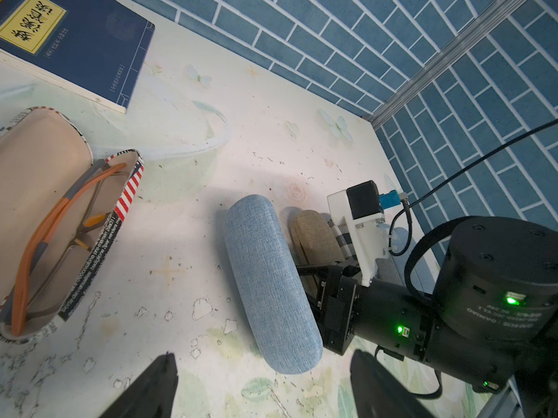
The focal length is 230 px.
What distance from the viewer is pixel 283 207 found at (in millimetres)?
367

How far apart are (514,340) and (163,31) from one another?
534mm

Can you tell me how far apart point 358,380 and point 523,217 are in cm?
70.2

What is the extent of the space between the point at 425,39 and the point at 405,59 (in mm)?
51

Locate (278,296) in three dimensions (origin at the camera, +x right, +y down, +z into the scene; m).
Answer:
(-0.001, 0.072, 0.200)

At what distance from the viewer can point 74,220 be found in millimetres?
185

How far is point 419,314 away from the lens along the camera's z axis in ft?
0.645

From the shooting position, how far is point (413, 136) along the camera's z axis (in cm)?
75.2

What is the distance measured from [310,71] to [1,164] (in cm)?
60.7

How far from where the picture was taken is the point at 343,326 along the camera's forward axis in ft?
0.686

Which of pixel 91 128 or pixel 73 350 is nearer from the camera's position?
pixel 73 350

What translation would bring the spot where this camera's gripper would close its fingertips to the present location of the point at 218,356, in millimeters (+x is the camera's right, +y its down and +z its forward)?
(-52, 78, 125)

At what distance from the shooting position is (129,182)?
18.8 cm

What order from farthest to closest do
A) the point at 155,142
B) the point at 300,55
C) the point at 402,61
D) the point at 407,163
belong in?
the point at 407,163, the point at 402,61, the point at 300,55, the point at 155,142

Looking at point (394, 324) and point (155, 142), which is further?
point (155, 142)

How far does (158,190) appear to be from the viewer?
0.255 meters

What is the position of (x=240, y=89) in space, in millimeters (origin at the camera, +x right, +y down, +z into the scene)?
(-74, -205, 441)

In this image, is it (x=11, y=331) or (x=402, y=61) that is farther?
(x=402, y=61)

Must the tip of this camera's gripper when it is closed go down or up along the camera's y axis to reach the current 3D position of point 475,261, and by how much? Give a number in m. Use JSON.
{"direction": "up", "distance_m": 0.026}

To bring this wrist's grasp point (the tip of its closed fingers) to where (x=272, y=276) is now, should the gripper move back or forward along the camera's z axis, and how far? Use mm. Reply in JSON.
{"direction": "forward", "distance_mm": 113}

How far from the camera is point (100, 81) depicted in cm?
26.3

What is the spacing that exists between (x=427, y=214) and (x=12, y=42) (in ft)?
2.820

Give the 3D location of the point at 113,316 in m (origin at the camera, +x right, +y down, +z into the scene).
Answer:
(-0.139, 0.084, 0.182)

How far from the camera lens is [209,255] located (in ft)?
0.842

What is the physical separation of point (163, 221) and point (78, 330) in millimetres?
112

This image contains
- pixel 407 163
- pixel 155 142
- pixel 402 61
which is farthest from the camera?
pixel 407 163

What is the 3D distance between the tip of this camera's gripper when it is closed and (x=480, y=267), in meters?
0.141
